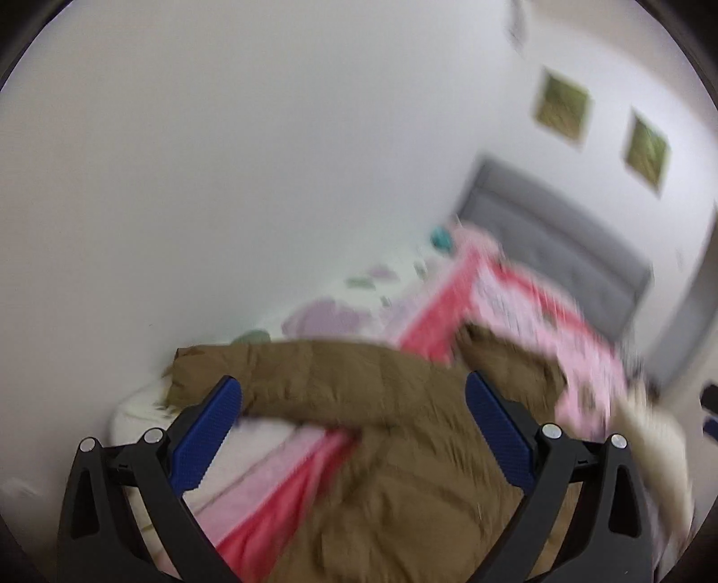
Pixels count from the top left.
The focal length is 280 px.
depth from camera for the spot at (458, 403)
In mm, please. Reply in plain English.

Somewhere near 452 mm.

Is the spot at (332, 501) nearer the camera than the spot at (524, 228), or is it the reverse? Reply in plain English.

Looks like the spot at (332, 501).

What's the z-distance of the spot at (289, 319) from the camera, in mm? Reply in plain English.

Looks like 695 mm.

